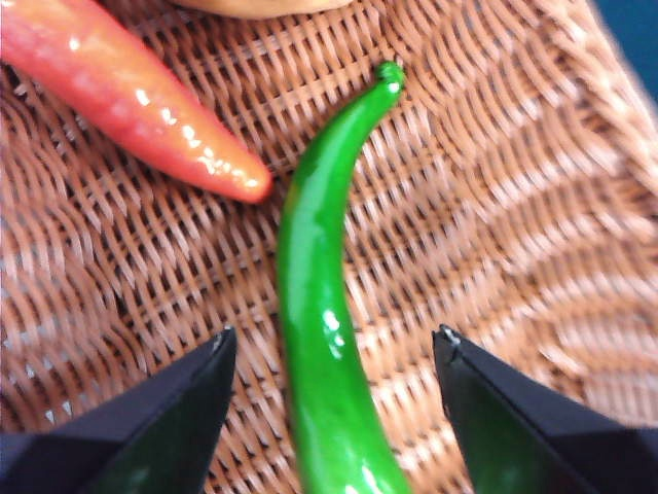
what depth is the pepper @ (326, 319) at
5.6in
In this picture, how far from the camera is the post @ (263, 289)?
I can't tell, because I don't see any post.
